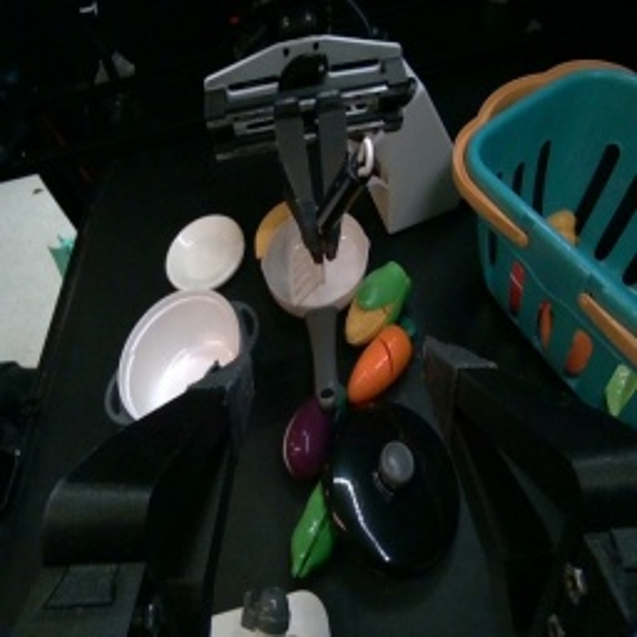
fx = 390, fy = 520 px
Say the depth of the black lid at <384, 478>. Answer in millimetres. 299 millimetres.
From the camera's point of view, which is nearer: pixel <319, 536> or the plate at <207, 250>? Pixel <319, 536>.
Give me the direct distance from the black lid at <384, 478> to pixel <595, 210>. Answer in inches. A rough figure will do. 12 inches.
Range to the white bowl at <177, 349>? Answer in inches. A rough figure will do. 15 inches.
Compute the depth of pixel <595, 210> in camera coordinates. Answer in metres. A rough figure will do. 0.40 metres.
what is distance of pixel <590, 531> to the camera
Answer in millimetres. 71 millimetres.
